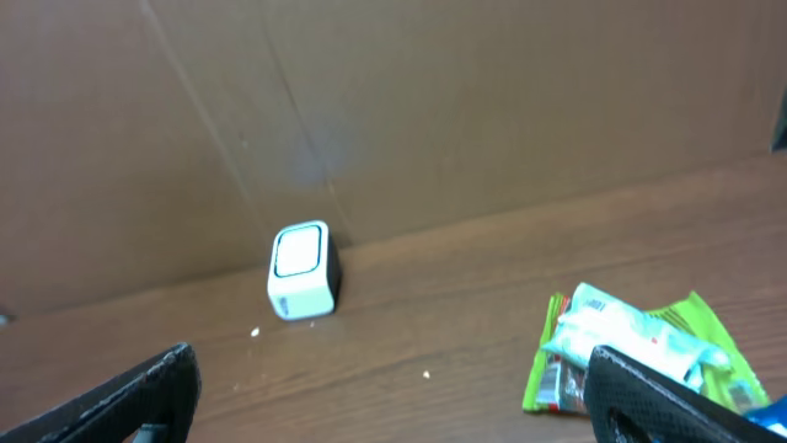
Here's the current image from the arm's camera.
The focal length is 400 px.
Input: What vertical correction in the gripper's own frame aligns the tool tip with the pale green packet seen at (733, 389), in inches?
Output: Down 7.1 inches.
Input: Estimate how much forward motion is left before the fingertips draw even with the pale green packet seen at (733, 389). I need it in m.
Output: 0.160 meters.
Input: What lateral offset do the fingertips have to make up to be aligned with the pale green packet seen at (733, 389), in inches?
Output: Right 10.7 inches.
